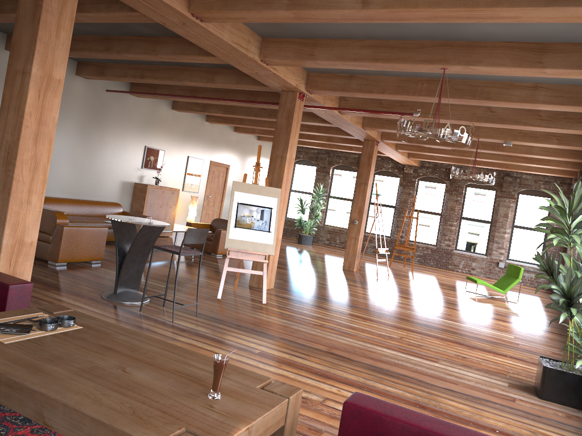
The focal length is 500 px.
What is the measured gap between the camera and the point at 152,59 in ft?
24.1

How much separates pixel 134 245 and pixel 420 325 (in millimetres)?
4046

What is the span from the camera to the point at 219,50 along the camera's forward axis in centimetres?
608

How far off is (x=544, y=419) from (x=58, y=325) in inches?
151

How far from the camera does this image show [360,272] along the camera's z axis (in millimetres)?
11703

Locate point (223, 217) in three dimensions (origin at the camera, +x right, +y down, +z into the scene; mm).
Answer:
(-2058, 679, 15253)

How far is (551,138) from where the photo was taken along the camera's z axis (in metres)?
8.82

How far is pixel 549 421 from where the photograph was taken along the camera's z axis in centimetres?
414

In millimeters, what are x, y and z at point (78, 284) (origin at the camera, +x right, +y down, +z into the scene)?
(-2573, 1091, 6102)

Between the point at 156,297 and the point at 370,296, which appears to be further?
the point at 370,296

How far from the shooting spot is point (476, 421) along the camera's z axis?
3.88m

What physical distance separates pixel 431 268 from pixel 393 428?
1404cm

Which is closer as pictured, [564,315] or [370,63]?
[564,315]

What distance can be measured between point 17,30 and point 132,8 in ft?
5.60

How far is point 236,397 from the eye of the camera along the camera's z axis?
225 centimetres

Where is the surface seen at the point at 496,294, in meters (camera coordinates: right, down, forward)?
(4.81, 2.35, 11.79)

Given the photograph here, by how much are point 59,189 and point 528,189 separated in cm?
1237

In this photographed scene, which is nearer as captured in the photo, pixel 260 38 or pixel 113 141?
pixel 260 38

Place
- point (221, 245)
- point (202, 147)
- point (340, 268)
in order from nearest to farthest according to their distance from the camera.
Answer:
point (221, 245)
point (340, 268)
point (202, 147)

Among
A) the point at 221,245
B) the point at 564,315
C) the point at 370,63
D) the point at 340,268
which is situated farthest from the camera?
the point at 340,268

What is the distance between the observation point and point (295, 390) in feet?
8.01

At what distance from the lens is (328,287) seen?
8904 mm

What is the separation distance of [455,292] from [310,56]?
7192 mm
